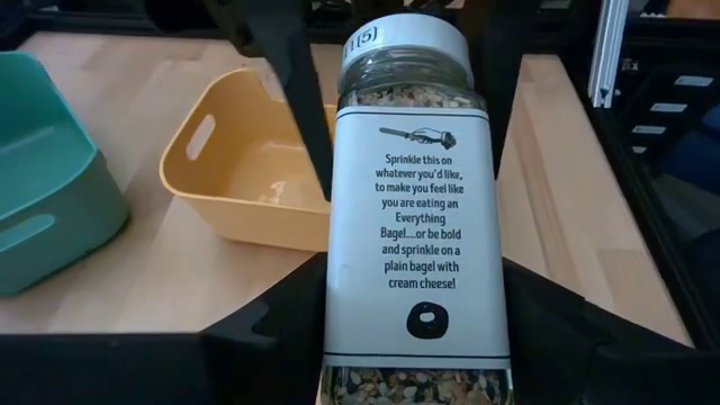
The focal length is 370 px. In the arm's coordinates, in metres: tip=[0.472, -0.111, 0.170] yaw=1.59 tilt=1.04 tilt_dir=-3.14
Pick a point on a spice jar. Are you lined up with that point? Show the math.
Spice jar: at (419, 348)
Spot straight below the gripper: (397, 269)
Offset right in the image ≈ 0.001 m
Offset up in the image ≈ -0.028 m
Image right, in the arm's axes = (cos(yaw), sin(yaw)) = (cos(1.59), sin(1.59)) = (-0.019, 1.000)
Image up, in the arm's axes = (-sin(yaw), cos(yaw)) = (-1.000, -0.019)
Move = offset right × image right + offset up × image up = 0.001 × (-0.019, 1.000) + (-0.028) × (-1.000, -0.019) = (0.028, 0.002) m
New position = tip + move = (0.472, -0.111) + (0.028, 0.002) = (0.500, -0.109) m
Length of the move = √(0.028² + 0.002²) = 0.028 m
Lined up (within 0.02 m)? 0.028 ≥ 0.02, so no
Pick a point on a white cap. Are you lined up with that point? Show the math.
White cap: at (411, 29)
Spot straight below the gripper: (397, 269)
Offset right in the image ≈ 0.003 m
Offset up in the image ≈ 0.053 m
Image right, in the arm's axes = (cos(yaw), sin(yaw)) = (cos(1.59), sin(1.59)) = (-0.019, 1.000)
Image up, in the arm's axes = (-sin(yaw), cos(yaw)) = (-1.000, -0.019)
Move = offset right × image right + offset up × image up = 0.003 × (-0.019, 1.000) + 0.053 × (-1.000, -0.019) = (-0.053, 0.002) m
New position = tip + move = (0.472, -0.111) + (-0.053, 0.002) = (0.419, -0.109) m
Length of the move = √((-0.053)² + 0.002²) = 0.053 m
Lined up (within 0.02 m)? 0.053 ≥ 0.02, so no
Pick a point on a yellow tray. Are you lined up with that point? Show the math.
Yellow tray: at (236, 167)
Spot straight below the gripper: (397, 269)
Offset right in the image ≈ -0.128 m
Offset up in the image ≈ 0.194 m
Image right, in the arm's axes = (cos(yaw), sin(yaw)) = (cos(1.59), sin(1.59)) = (-0.019, 1.000)
Image up, in the arm's axes = (-sin(yaw), cos(yaw)) = (-1.000, -0.019)
Move = offset right × image right + offset up × image up = -0.128 × (-0.019, 1.000) + 0.194 × (-1.000, -0.019) = (-0.192, -0.132) m
New position = tip + move = (0.472, -0.111) + (-0.192, -0.132) = (0.280, -0.243) m
Length of the move = √((-0.192)² + (-0.132)²) = 0.233 m
Lined up (within 0.02 m)? 0.233 ≥ 0.02, so no
